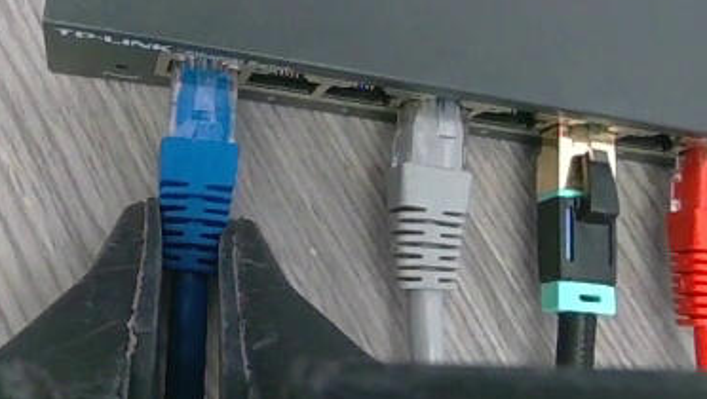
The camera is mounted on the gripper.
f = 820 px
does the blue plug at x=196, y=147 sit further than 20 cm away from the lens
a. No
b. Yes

a

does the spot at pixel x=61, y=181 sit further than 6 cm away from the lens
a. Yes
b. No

a

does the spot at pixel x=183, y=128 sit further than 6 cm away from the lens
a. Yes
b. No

a

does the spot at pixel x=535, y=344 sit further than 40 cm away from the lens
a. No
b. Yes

a

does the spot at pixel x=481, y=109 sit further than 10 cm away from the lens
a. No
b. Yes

b

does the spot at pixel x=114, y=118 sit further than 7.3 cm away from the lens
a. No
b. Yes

b

